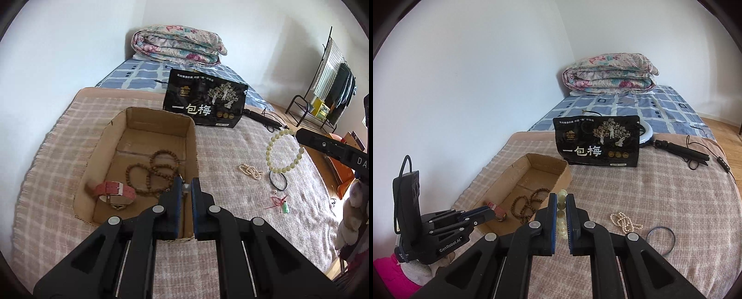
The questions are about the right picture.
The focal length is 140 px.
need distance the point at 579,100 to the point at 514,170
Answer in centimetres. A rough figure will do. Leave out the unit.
76
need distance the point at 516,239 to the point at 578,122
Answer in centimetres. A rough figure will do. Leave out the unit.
34
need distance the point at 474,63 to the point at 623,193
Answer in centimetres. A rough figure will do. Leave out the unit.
72
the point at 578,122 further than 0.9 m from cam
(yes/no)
no
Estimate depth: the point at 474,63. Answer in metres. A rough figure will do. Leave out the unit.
0.42
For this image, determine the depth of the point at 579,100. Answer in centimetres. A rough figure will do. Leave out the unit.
96
